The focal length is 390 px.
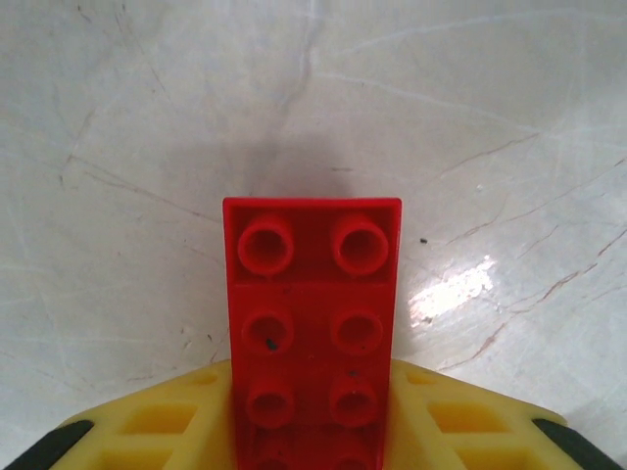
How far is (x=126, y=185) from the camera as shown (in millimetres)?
86

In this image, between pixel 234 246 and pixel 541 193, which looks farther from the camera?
pixel 541 193

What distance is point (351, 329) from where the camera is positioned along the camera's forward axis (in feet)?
0.239

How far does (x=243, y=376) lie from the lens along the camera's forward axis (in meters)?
0.075

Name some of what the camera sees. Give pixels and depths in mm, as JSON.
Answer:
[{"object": "red lego", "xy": [313, 294], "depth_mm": 71}]

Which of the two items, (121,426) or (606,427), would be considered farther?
(606,427)

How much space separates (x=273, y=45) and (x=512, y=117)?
0.057 m

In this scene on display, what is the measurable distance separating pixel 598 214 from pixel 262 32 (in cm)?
9.2

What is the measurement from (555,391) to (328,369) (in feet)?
0.250

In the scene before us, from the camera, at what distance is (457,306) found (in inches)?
3.90

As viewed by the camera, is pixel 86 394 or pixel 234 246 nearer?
pixel 234 246

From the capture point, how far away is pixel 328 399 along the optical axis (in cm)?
7.6

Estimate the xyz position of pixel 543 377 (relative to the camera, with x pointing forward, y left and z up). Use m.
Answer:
(0.106, -0.066, -0.039)

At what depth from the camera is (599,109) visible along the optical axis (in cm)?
9.0

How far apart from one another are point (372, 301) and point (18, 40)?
8.9 centimetres

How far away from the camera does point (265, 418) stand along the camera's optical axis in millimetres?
75

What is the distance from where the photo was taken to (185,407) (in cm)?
6.9

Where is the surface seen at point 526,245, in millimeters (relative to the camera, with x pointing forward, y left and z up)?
(96, -55, -2)
